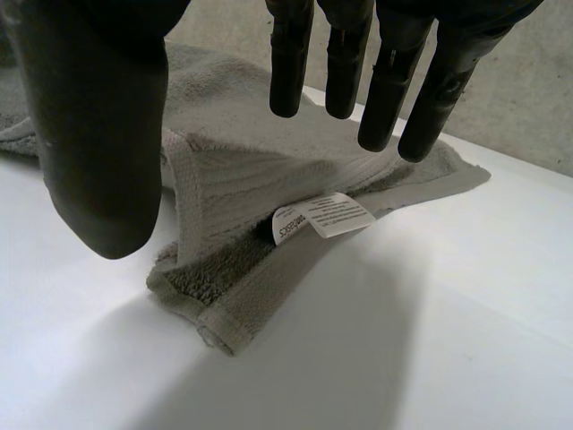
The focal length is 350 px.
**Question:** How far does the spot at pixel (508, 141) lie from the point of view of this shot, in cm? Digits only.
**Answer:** 61

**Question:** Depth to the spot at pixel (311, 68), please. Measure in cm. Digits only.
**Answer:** 74

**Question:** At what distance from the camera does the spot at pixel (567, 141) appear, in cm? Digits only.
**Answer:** 57

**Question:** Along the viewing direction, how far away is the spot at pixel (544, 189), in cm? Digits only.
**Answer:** 45

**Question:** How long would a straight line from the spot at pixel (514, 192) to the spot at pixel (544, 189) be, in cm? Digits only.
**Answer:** 7

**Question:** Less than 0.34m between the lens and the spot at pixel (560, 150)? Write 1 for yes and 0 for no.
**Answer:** 0

